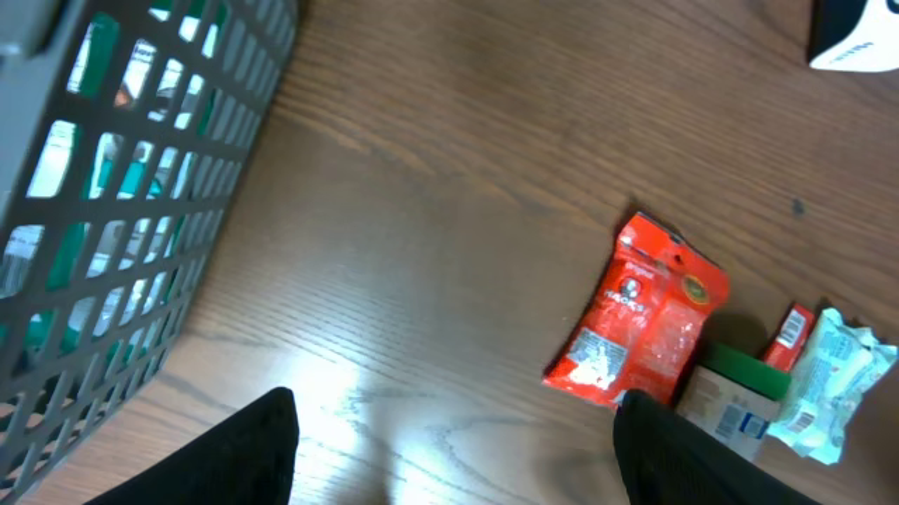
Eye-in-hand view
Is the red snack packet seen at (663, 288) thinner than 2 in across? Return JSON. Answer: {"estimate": false}
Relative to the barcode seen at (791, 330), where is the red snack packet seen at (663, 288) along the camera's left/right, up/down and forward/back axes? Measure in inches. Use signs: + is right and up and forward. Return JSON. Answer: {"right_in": -5.5, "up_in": 1.7, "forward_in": -1.6}
